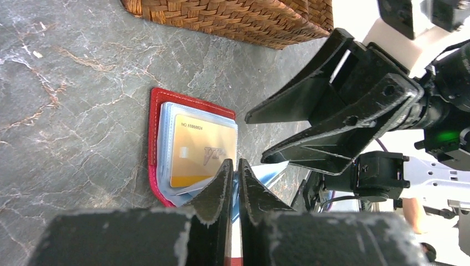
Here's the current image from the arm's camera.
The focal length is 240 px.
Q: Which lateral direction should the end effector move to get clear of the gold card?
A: Right.
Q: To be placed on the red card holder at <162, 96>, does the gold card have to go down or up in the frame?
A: Up.
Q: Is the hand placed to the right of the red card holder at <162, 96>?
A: Yes.
